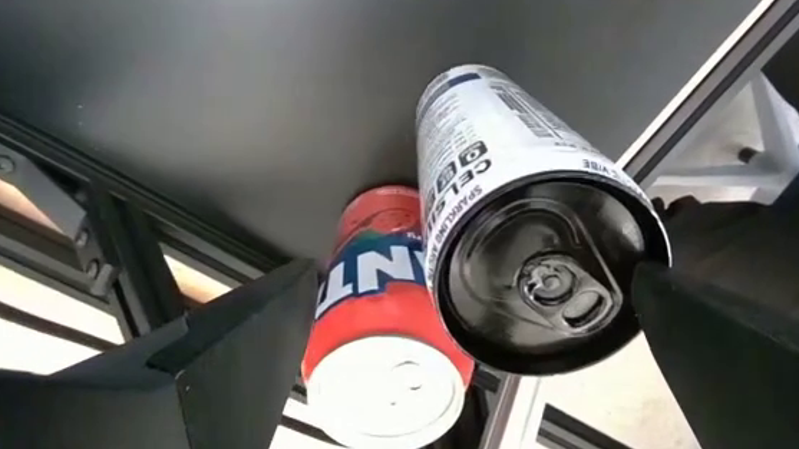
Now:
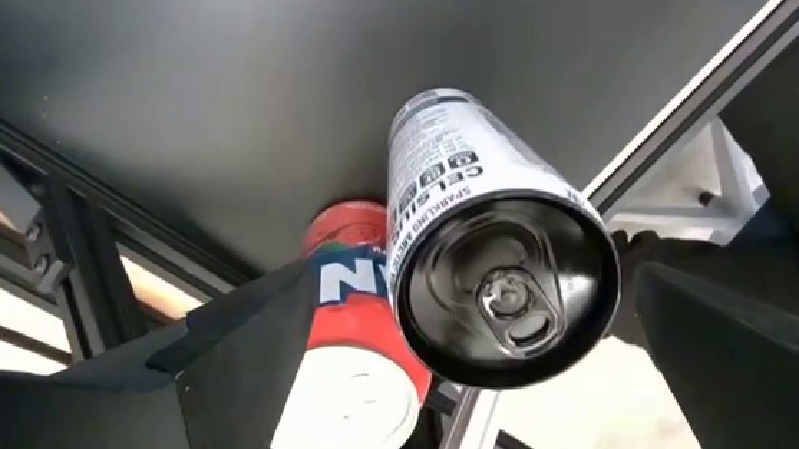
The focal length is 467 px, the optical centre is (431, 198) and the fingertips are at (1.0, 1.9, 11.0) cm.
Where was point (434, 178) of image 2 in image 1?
[462, 167]
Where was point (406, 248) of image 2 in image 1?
[442, 241]
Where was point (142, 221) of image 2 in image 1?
[182, 221]
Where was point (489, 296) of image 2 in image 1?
[530, 283]
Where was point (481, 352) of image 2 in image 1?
[528, 337]
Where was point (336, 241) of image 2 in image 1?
[370, 229]
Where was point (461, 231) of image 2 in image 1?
[495, 221]
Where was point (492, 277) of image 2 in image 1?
[531, 264]
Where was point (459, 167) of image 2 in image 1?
[486, 153]
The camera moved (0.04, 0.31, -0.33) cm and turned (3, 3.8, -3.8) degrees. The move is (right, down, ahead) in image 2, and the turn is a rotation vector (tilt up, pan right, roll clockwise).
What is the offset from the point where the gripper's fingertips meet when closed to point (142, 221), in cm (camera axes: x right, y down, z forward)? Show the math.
In image 1: (182, 221)
Lens distortion: small
Without the rotation = (182, 221) rotated by (-3, -3.8, 3.8) degrees = (138, 229)
Parallax in y = 229 - 221 = 8 px, too small to triangulate
Estimated depth ≈ 24.7 cm
Right of the camera ≈ -15.5 cm
Down from the camera ≈ 1.2 cm
From the fingertips = (right, down, depth) - fingertips = (-15.5, 1.2, 24.7) - (1.0, 1.9, 11.0) = (-16.5, -0.7, 13.7) cm
Would closing now pinch that exact spot? no
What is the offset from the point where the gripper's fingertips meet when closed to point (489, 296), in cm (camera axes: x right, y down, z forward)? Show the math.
In image 1: (530, 283)
Lens distortion: small
Without the rotation = (530, 283) rotated by (-3, -3.8, 3.8) degrees = (492, 313)
Parallax in y = 313 - 296 = 17 px
Pixels from centre = 313 - 198 = 115 px
Depth = (focal length · move down - pixels from centre · move ahead) / parallax = (467 · 0.31 - 115 · (-0.33)) / 17 = (144.77 - (-37.95)) / 17 = 182.72 / 17 = 10.7 cm
Right of the camera = (x - centre x) · depth / focal length = (489 - 431) · 10.7 / 467 = 1.3 cm
Down from the camera = (y - centre y) · depth / focal length = (296 - 198) · 10.7 / 467 = 2.2 cm
From the fingertips = (right, down, depth) - fingertips = (1.3, 2.2, 10.7) - (1.0, 1.9, 11.0) = (0.3, 0.3, -0.3) cm
Would closing now pinch that exact spot? yes
